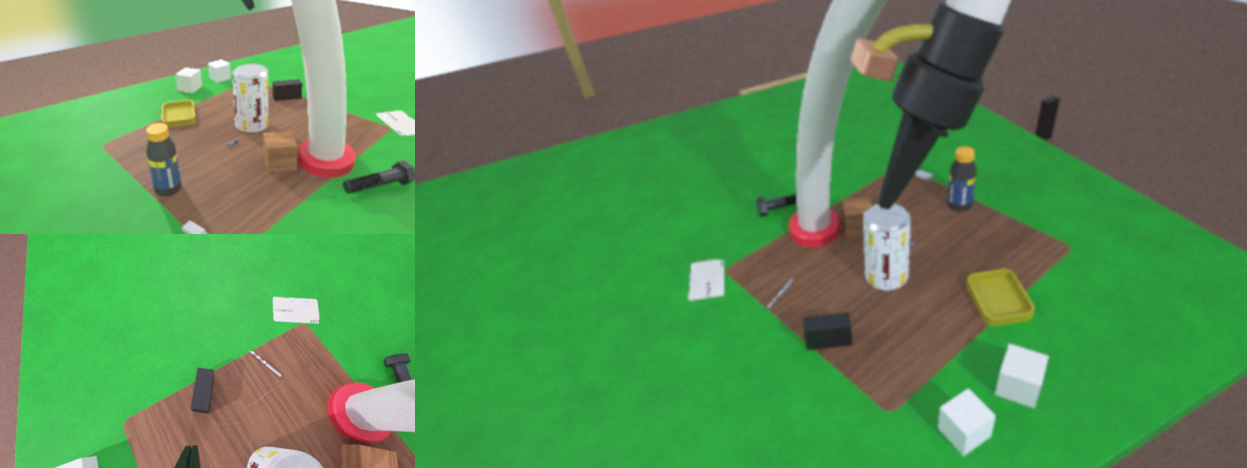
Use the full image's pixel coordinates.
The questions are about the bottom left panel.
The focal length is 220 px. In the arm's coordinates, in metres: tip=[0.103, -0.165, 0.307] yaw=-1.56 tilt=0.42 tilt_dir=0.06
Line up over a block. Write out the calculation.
Block: pixel (202, 391)
Spot straight below the gripper: (203, 445)
Gap right in the picture ~ 0.002 m
Gap up in the picture ~ 0.077 m
Picture right, in the arm's axes = (cos(yaw), sin(yaw)) = (cos(-1.56), sin(-1.56)) = (0.011, -1.000)
Picture up, in the arm's axes = (-sin(yaw), cos(yaw)) = (1.000, 0.011)
Move = gap right * picture right + gap up * picture up = 0.002 * (0.011, -1.000) + 0.077 * (1.000, 0.011) = (0.077, -0.001) m
New position = tip + move = (0.103, -0.165) + (0.077, -0.001) = (0.180, -0.166) m
Length of the move = sqrt(0.077**2 + (-0.001)**2) = 0.077 m
Lined up before moving (within 0.02 m)? 0.077 >= 0.02, so no
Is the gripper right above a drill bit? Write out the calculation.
Drill bit: pixel (266, 364)
Spot straight below the gripper: (203, 445)
Gap right in the picture ~ 0.112 m
Gap up in the picture ~ 0.128 m
Picture right, in the arm's axes = (cos(yaw), sin(yaw)) = (cos(-1.56), sin(-1.56)) = (0.011, -1.000)
Picture up, in the arm's axes = (-sin(yaw), cos(yaw)) = (1.000, 0.011)
Move = gap right * picture right + gap up * picture up = 0.112 * (0.011, -1.000) + 0.128 * (1.000, 0.011) = (0.129, -0.111) m
New position = tip + move = (0.103, -0.165) + (0.129, -0.111) = (0.232, -0.276) m
Length of the move = sqrt(0.129**2 + (-0.111)**2) = 0.170 m
Lined up (within 0.02 m)? 0.170 >= 0.02, so no
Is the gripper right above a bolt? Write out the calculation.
Bolt: pixel (398, 366)
Spot straight below the gripper: (203, 445)
Gap right in the picture ~ 0.321 m
Gap up in the picture ~ 0.112 m
Picture right, in the arm's axes = (cos(yaw), sin(yaw)) = (cos(-1.56), sin(-1.56)) = (0.011, -1.000)
Picture up, in the arm's axes = (-sin(yaw), cos(yaw)) = (1.000, 0.011)
Move = gap right * picture right + gap up * picture up = 0.321 * (0.011, -1.000) + 0.112 * (1.000, 0.011) = (0.116, -0.320) m
New position = tip + move = (0.103, -0.165) + (0.116, -0.320) = (0.219, -0.485) m
Length of the move = sqrt(0.116**2 + (-0.320)**2) = 0.340 m
Lined up (within 0.02 m)? 0.340 >= 0.02, so no
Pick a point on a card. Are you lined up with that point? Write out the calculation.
Card: pixel (295, 310)
Spot straight below the gripper: (203, 445)
Gap right in the picture ~ 0.184 m
Gap up in the picture ~ 0.237 m
Picture right, in the arm's axes = (cos(yaw), sin(yaw)) = (cos(-1.56), sin(-1.56)) = (0.011, -1.000)
Picture up, in the arm's axes = (-sin(yaw), cos(yaw)) = (1.000, 0.011)
Move = gap right * picture right + gap up * picture up = 0.184 * (0.011, -1.000) + 0.237 * (1.000, 0.011) = (0.239, -0.181) m
New position = tip + move = (0.103, -0.165) + (0.239, -0.181) = (0.342, -0.346) m
Length of the move = sqrt(0.239**2 + (-0.181)**2) = 0.300 m
Lined up (within 0.02 m)? 0.300 >= 0.02, so no
